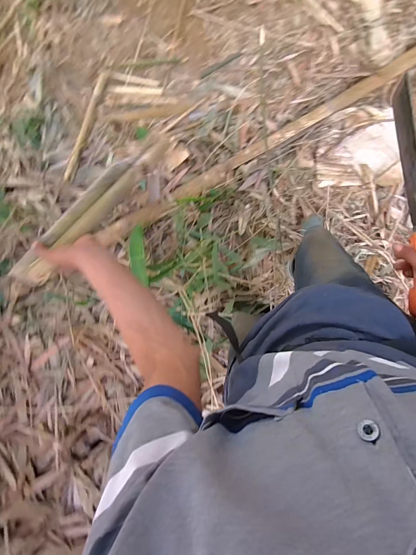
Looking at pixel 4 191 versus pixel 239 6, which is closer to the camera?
pixel 239 6

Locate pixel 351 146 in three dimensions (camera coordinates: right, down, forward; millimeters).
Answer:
(634, -582, 1196)

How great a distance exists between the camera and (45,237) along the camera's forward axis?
50.5 cm

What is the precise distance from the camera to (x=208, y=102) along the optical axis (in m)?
1.159

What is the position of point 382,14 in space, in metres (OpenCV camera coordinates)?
(0.746, -1.128, 1.107)

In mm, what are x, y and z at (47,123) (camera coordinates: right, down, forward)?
(-720, -698, 1229)

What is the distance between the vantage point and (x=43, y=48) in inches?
49.66

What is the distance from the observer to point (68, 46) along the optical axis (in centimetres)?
120.9

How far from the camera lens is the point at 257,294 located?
4.018 feet

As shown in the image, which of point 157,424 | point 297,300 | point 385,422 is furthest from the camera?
point 297,300

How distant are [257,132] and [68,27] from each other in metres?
1.000

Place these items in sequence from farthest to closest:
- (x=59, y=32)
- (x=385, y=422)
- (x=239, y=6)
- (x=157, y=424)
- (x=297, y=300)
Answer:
1. (x=59, y=32)
2. (x=239, y=6)
3. (x=297, y=300)
4. (x=157, y=424)
5. (x=385, y=422)

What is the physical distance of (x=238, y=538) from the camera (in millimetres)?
152

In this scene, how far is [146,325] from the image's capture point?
40.1 centimetres

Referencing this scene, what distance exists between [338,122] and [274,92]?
311mm

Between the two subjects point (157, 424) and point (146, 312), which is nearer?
point (157, 424)

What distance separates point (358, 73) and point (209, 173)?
0.742 meters

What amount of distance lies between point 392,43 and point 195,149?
91.8 centimetres

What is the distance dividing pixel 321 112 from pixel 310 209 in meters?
0.397

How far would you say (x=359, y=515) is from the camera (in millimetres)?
147

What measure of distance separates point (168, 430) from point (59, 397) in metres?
1.132

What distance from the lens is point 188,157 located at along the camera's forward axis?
115.1 cm

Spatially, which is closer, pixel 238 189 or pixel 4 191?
pixel 238 189
